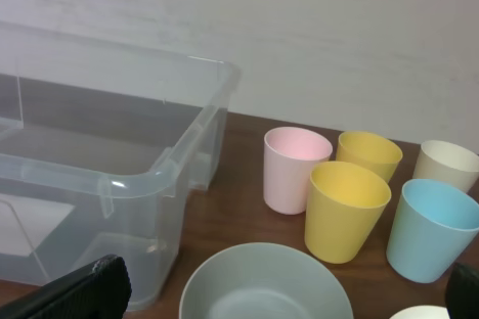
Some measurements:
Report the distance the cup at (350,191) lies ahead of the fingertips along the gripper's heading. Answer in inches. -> 9.0
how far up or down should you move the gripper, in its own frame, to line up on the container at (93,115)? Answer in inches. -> 2.0 down
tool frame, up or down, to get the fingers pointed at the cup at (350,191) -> down
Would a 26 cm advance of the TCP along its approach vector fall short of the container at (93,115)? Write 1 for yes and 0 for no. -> 1
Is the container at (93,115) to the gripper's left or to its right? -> left
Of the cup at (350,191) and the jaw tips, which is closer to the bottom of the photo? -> the jaw tips
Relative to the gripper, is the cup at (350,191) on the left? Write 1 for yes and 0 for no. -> 0
